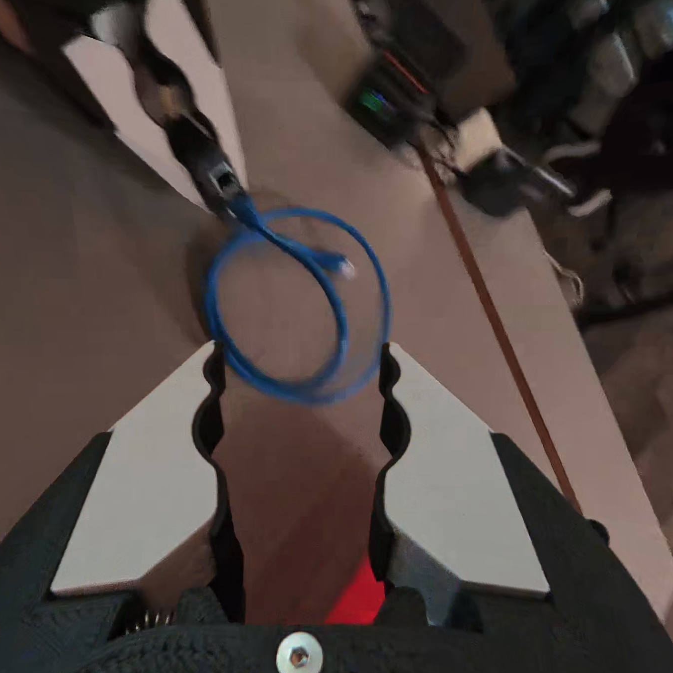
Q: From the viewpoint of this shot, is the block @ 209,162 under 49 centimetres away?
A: yes
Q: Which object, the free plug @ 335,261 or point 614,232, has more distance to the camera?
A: point 614,232
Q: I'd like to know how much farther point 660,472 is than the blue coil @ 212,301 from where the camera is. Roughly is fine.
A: 180 centimetres
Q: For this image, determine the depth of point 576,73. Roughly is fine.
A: 183 centimetres
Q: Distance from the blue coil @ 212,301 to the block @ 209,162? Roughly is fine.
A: 9 centimetres
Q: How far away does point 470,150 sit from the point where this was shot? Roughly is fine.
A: 55 centimetres
